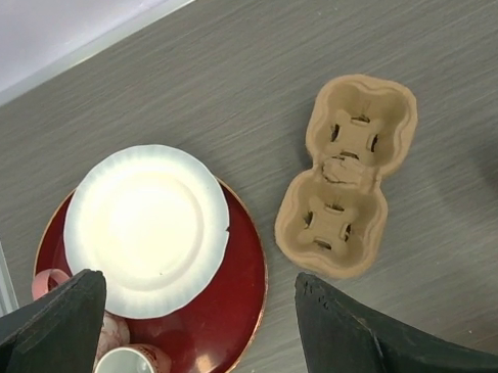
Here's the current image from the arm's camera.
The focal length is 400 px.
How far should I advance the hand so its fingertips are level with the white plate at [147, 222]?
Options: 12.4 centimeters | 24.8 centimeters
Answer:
24.8 centimeters
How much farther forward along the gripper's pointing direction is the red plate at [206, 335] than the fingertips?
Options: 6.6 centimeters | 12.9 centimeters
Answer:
12.9 centimeters
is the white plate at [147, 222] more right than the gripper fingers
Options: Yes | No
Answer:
No
